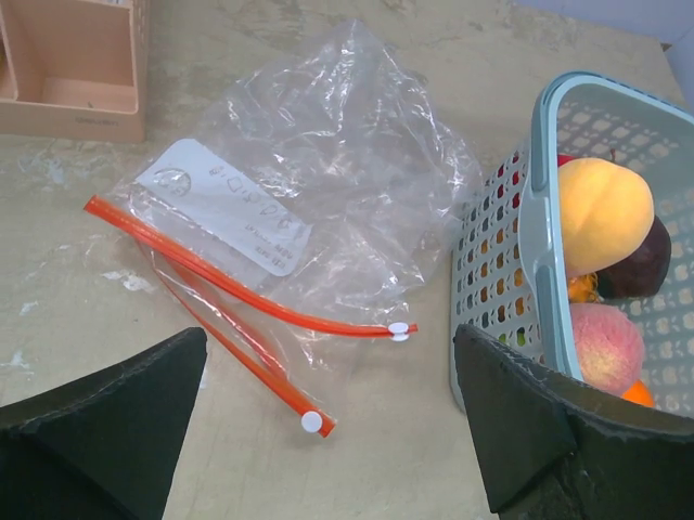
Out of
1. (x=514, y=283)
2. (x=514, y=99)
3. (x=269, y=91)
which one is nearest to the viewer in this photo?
(x=514, y=283)

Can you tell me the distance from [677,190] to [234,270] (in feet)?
1.328

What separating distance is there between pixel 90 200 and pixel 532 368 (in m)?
0.304

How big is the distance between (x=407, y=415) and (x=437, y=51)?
449 millimetres

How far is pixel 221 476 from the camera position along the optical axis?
0.311 meters

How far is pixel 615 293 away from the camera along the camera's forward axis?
1.230ft

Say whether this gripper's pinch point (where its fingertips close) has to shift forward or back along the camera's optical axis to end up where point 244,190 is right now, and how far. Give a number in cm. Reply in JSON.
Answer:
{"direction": "forward", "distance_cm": 17.2}

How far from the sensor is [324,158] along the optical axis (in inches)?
14.21

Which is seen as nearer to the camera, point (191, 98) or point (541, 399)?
point (541, 399)

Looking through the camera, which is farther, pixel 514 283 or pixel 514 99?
pixel 514 99

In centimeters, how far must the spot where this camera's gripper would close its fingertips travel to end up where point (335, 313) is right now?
22.7

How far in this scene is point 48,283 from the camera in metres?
0.316

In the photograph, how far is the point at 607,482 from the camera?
6.3 cm

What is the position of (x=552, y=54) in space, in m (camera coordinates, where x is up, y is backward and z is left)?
(0.312, -0.623, -0.299)

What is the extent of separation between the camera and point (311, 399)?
0.346 m

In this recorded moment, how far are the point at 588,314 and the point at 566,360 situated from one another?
0.273 feet

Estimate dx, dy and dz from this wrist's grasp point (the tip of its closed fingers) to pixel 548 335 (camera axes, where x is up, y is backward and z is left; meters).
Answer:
(-0.018, -0.103, -0.125)

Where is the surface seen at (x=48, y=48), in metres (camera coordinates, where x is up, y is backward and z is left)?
(0.175, -0.339, 0.247)

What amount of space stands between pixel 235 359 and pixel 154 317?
7.2 cm

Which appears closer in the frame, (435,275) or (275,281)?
(275,281)

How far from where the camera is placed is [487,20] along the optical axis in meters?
0.601

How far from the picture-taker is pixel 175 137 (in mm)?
388

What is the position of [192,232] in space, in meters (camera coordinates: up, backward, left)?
(0.023, -0.312, 0.119)

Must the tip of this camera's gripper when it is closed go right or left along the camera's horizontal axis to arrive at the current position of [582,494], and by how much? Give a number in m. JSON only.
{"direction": "right", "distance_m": 0.046}

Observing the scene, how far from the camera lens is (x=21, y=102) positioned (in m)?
0.314

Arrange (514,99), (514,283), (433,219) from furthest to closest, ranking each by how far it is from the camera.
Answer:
(514,99) → (433,219) → (514,283)

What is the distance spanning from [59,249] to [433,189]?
1.032 feet
